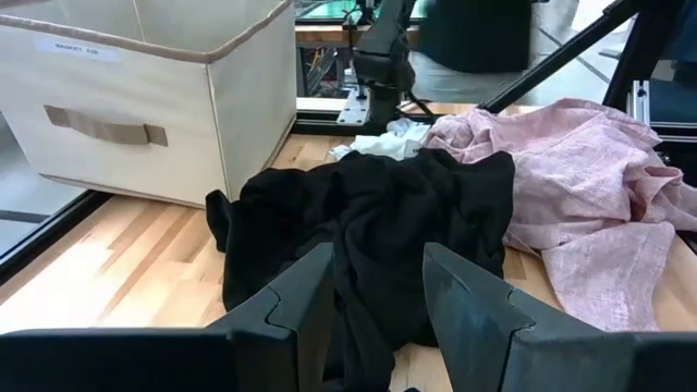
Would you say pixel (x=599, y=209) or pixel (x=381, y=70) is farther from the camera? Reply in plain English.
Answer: Between pixel (x=599, y=209) and pixel (x=381, y=70), the more distant from the lens is pixel (x=381, y=70).
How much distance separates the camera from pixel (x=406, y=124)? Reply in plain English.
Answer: The image puts pixel (x=406, y=124) at a depth of 0.583 m.
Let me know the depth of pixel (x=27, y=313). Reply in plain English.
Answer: The camera is separated from pixel (x=27, y=313) by 0.344 m.
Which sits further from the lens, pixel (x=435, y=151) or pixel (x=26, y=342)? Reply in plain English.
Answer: In terms of distance to the camera, between pixel (x=26, y=342) and pixel (x=435, y=151) the larger belongs to pixel (x=435, y=151).
